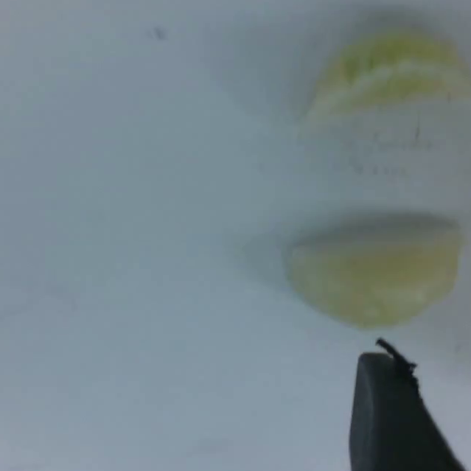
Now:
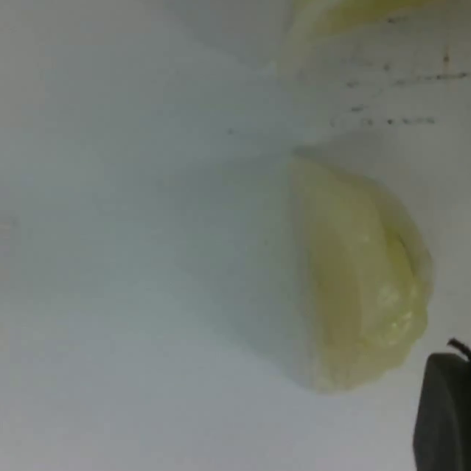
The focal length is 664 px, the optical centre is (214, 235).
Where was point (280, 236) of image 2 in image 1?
[291, 249]
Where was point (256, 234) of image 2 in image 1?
[274, 246]
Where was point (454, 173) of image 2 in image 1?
[419, 214]
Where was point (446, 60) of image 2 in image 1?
[417, 134]
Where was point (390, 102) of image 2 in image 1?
[376, 160]
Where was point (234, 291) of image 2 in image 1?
[255, 286]
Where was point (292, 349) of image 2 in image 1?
[293, 331]
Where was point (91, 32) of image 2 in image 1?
[170, 95]
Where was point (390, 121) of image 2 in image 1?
[375, 174]
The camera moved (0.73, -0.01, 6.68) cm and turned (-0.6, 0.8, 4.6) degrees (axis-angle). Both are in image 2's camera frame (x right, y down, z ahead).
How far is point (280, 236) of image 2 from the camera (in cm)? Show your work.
Match in image 1: (291, 249)
Lens distortion: small
With the camera's turn undone = (291, 249) rotated by (0.6, -0.8, -4.6) degrees = (282, 236)
Shift in x = 282 - 280 = 2 px, too small to triangulate
Depth by eye ≈ 16.9 cm
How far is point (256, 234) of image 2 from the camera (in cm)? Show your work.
Match in image 1: (274, 246)
Lens distortion: small
With the camera's turn undone = (274, 246) rotated by (0.6, -0.8, -4.6) degrees = (265, 235)
Shift in x = 265 - 256 = 9 px, too small to triangulate
Depth by eye ≈ 16.9 cm
